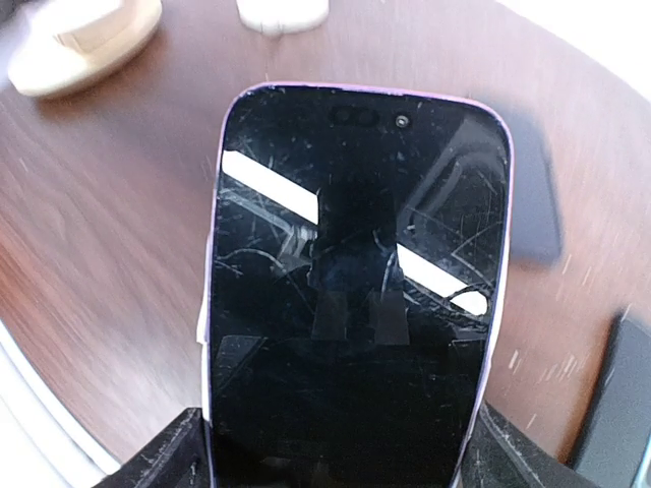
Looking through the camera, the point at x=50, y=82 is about two hundred forty-four millimetres away.
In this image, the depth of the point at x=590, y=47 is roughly three hundred ninety millimetres.
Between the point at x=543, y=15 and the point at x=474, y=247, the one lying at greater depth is the point at x=543, y=15.
